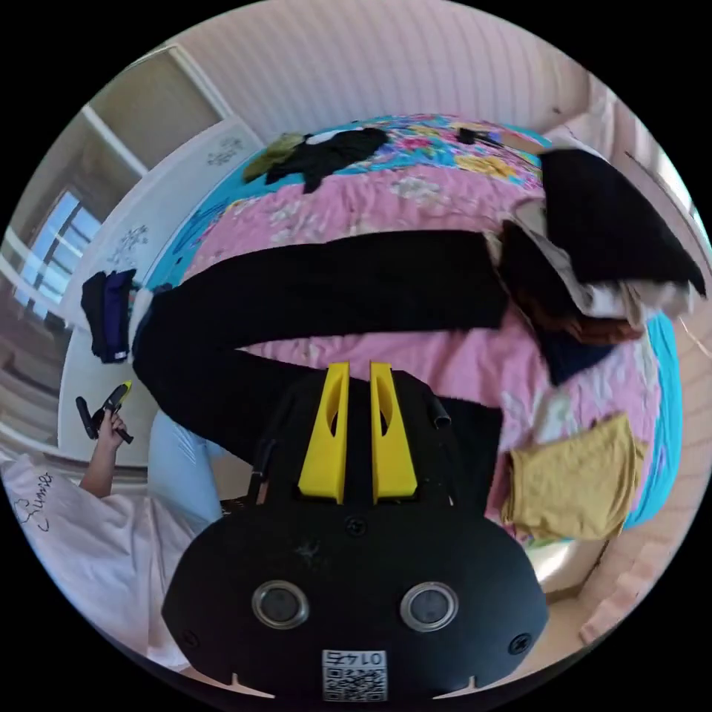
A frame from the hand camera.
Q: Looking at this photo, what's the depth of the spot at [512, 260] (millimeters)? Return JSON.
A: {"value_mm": 295}
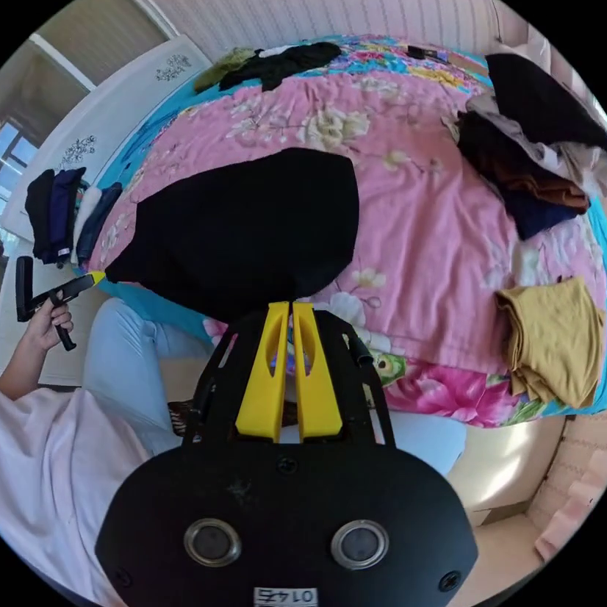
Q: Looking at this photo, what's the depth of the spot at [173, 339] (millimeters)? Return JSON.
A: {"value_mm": 611}
